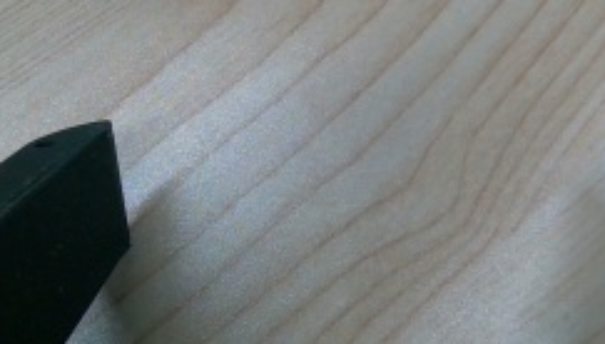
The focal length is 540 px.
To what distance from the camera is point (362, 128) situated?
0.105 metres

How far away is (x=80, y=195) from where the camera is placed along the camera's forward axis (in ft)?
0.253

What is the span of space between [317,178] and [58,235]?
46mm

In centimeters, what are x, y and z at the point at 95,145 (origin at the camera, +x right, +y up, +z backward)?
(-3.0, 0.4, -8.0)

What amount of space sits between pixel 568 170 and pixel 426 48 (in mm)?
37

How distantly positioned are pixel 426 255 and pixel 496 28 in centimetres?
5.2

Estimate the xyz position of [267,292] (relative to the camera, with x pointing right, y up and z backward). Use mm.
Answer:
(-6, -21, -96)

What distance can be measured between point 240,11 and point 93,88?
34mm

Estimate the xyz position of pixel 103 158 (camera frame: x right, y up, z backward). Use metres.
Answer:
(-0.029, 0.002, -0.083)

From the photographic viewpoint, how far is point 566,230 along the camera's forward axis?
0.096m

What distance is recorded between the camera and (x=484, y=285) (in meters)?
0.093

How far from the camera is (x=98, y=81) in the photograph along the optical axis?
11.3 cm

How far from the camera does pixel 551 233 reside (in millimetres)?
96

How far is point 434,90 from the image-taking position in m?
0.107

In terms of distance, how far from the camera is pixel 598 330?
0.293 feet

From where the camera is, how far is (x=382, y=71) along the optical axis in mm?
109

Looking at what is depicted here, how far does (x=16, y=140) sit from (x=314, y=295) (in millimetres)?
66

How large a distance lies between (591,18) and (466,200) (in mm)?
51
